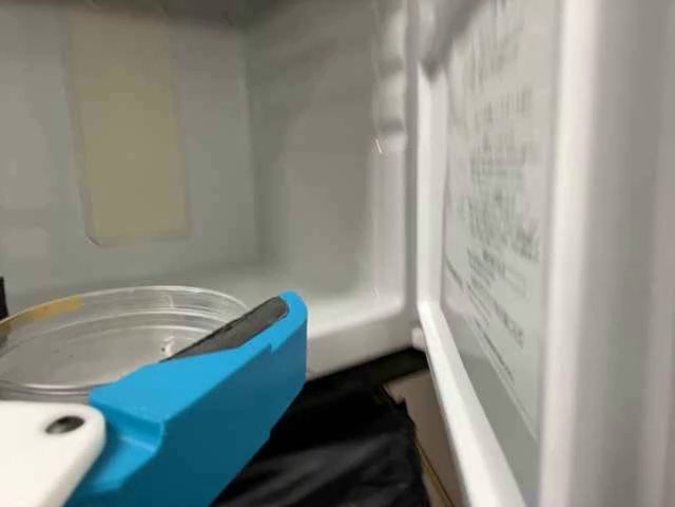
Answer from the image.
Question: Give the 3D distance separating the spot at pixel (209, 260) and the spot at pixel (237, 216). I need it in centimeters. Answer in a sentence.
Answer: The direct distance between the spot at pixel (209, 260) and the spot at pixel (237, 216) works out to 6.0 centimeters.

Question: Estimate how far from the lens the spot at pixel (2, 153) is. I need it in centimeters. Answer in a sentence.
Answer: Measured from the camera, the spot at pixel (2, 153) is 40.5 centimeters away.

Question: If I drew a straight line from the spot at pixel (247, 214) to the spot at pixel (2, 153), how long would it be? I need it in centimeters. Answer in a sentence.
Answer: In the real scene, the spot at pixel (247, 214) and the spot at pixel (2, 153) are separated by 23.8 centimeters, point to point.

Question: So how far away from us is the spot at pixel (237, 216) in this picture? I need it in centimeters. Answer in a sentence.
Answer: The camera's distance to the spot at pixel (237, 216) comes out to 55.0 centimeters.

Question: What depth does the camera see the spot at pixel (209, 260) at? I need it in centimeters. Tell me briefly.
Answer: The depth of the spot at pixel (209, 260) is 53.5 centimeters.

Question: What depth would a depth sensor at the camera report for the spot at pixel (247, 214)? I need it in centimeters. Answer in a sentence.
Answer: The range from the camera to the spot at pixel (247, 214) is 55.6 centimeters.

